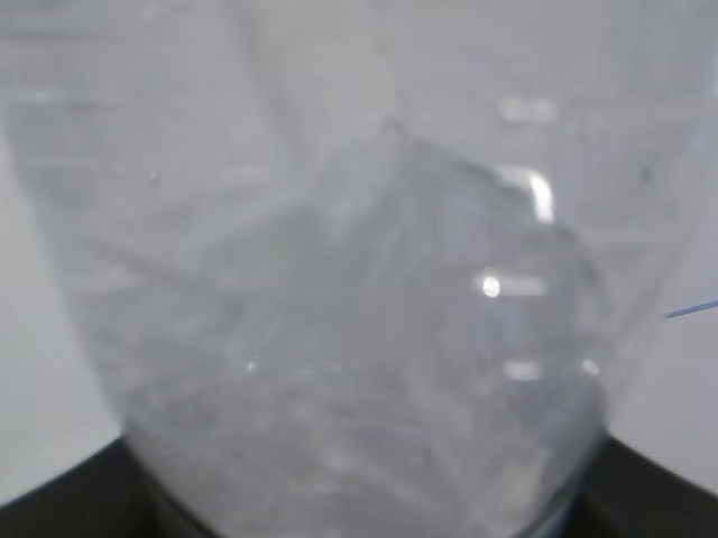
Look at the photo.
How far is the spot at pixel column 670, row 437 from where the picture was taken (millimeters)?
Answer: 366 millimeters.
